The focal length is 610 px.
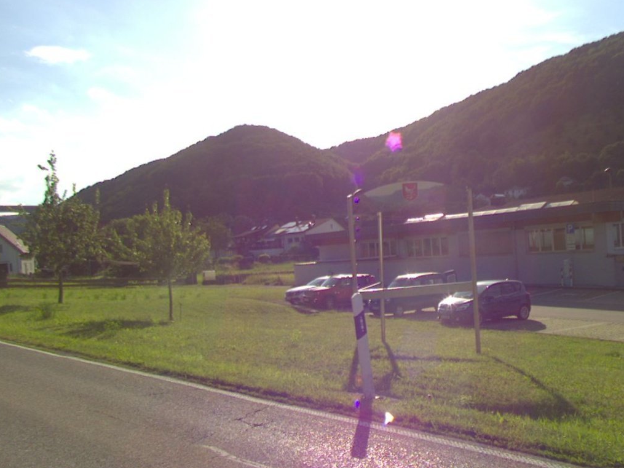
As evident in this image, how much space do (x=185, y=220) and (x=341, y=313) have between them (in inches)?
355

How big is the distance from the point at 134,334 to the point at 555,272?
28.8 meters

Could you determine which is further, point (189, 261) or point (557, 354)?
point (189, 261)

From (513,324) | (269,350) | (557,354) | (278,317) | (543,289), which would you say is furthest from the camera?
(543,289)

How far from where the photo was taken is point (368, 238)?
175 ft

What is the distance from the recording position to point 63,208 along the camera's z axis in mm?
30370

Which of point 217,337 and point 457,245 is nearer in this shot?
point 217,337

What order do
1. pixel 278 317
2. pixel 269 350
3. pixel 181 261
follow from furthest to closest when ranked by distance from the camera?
pixel 278 317 > pixel 181 261 > pixel 269 350

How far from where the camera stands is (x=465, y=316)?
879 inches

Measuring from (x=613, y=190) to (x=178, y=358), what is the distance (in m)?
59.7

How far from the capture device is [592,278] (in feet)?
115

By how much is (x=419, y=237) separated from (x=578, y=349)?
32730mm

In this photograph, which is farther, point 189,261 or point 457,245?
point 457,245

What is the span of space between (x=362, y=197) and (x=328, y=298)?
1900cm

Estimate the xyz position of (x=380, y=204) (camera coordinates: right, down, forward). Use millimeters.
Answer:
(1481, -598, 12926)

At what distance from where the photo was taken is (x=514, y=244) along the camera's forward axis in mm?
39656

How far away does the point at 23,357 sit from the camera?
10159 mm

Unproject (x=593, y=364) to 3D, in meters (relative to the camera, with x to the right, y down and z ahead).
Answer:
(5.60, 2.53, 11.78)

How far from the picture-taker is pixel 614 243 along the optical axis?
34.5 metres

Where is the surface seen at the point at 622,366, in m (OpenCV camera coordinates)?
(6.27, 2.59, 11.92)

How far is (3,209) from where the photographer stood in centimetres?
2981

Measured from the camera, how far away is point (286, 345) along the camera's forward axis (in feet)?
42.4

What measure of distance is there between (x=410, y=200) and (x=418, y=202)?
17cm
